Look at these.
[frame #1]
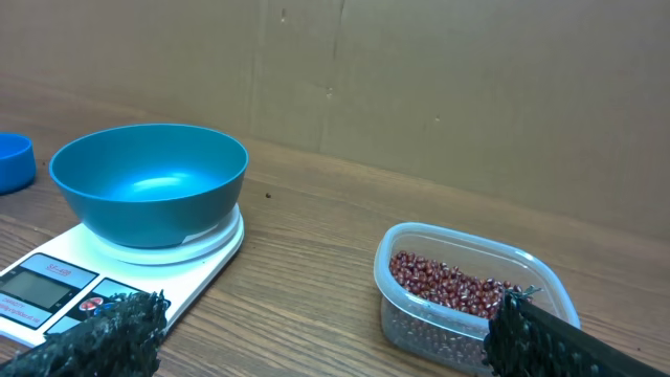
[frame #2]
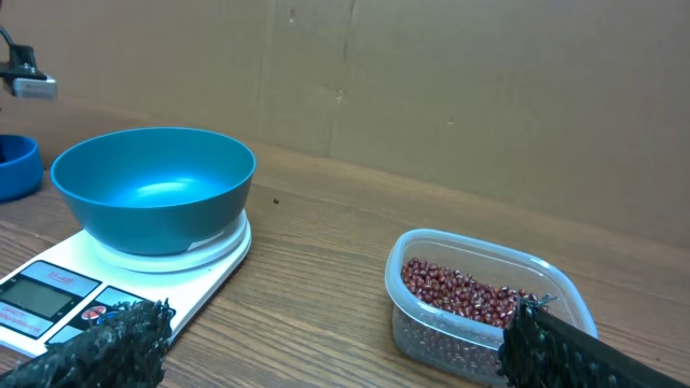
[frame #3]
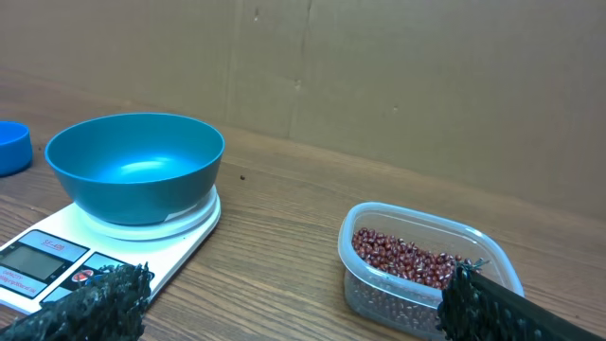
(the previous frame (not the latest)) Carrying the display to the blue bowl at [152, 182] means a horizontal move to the right in the frame.
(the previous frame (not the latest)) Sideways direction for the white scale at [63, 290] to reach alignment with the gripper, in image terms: right.
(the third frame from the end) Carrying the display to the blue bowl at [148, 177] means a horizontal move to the right in the frame.
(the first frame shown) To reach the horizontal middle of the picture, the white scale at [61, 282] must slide right.
